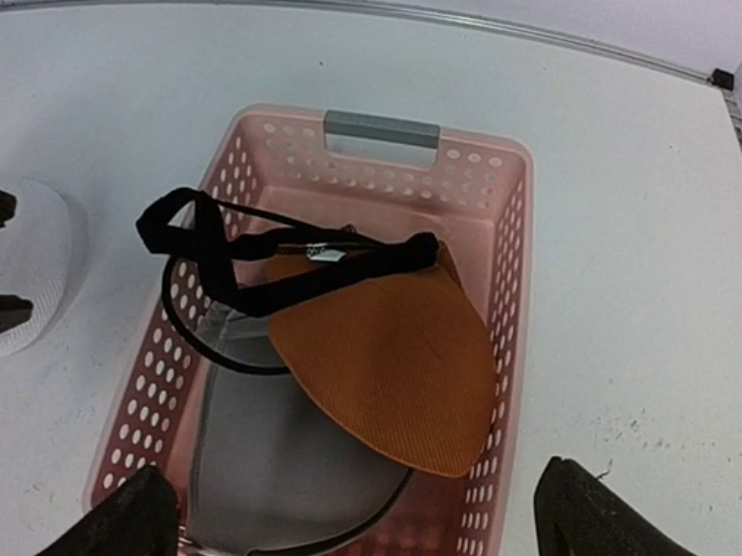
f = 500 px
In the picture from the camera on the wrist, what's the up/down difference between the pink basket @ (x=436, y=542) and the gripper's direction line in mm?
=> The pink basket @ (x=436, y=542) is 195 mm down.
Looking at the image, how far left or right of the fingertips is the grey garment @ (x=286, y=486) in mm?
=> About 36 mm left, I think.
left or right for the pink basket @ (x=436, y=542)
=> Going by the photo, right.
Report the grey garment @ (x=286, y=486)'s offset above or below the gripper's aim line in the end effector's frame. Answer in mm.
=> It's 127 mm down.
